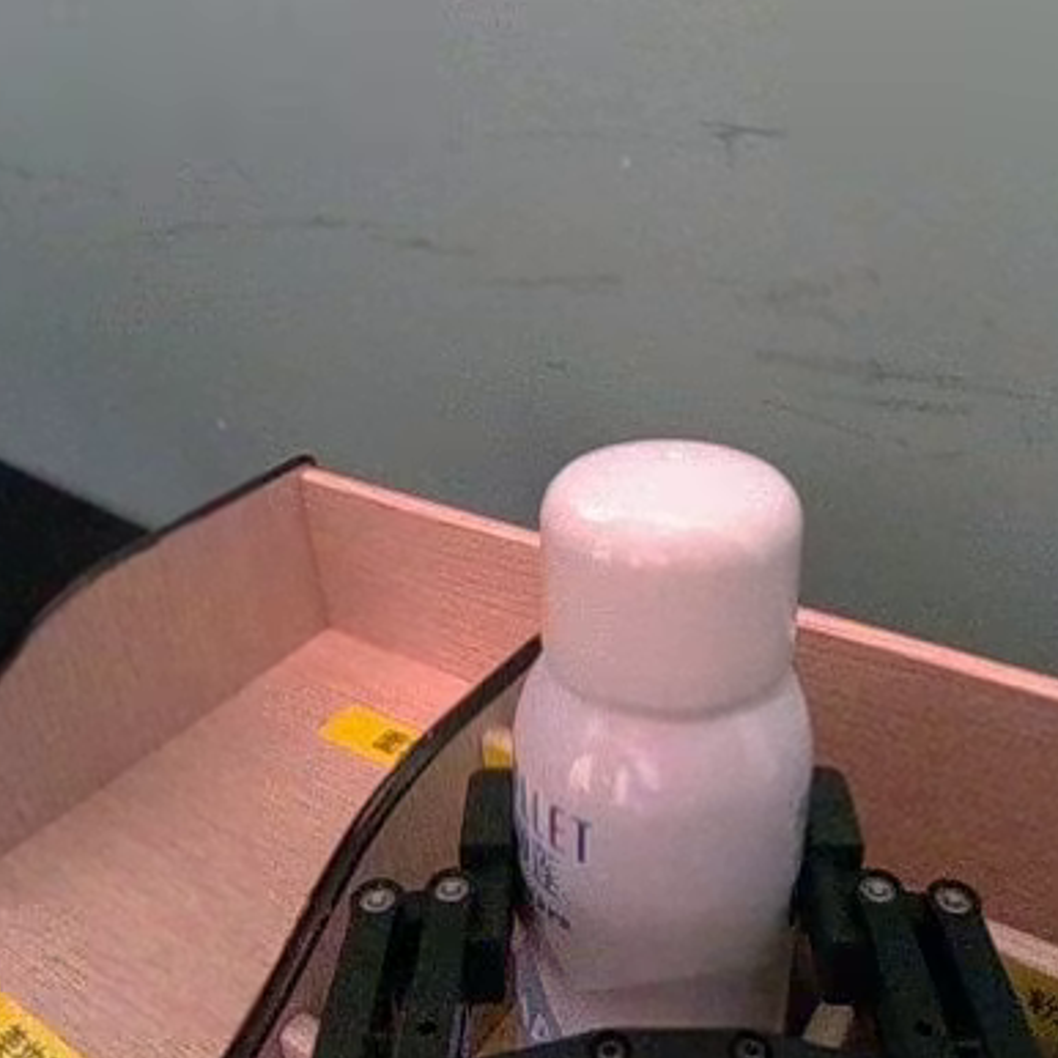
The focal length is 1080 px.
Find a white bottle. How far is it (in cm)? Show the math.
Pixel: (659, 714)
Edges: (516, 741), (809, 741)
Apparent span = 809 - 516 = 293 px
True span: about 3.8 cm
Distance from the camera = focal length * true span / apparent span = 1080 * 3.8 / 293 = 14.0 cm
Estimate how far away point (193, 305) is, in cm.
46.5
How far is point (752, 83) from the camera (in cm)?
26.8
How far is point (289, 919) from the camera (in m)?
0.23
